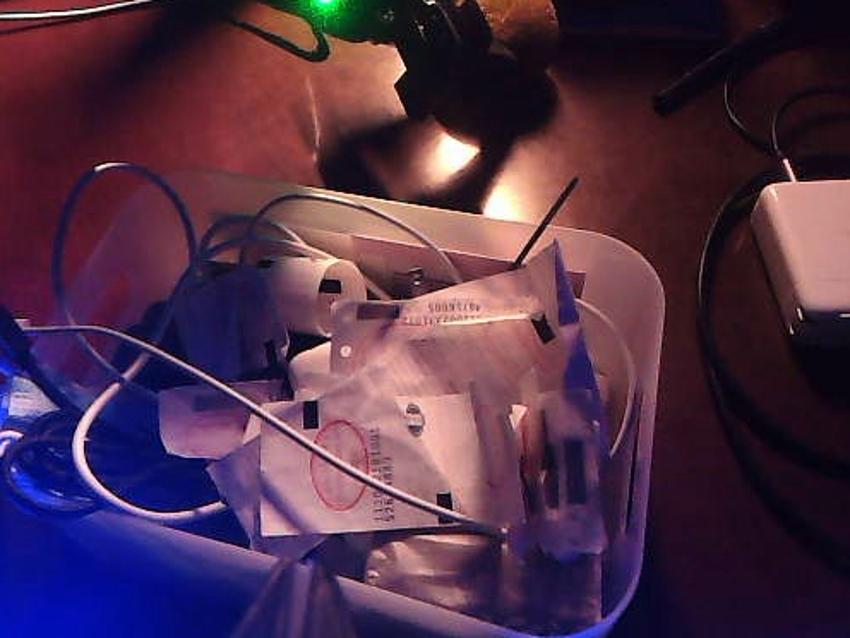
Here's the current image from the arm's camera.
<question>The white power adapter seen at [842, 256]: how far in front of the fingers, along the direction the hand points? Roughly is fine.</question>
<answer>~25 cm</answer>
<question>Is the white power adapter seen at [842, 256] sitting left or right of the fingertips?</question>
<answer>right</answer>
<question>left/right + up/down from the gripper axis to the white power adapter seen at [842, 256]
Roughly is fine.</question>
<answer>right 21 cm; down 10 cm</answer>
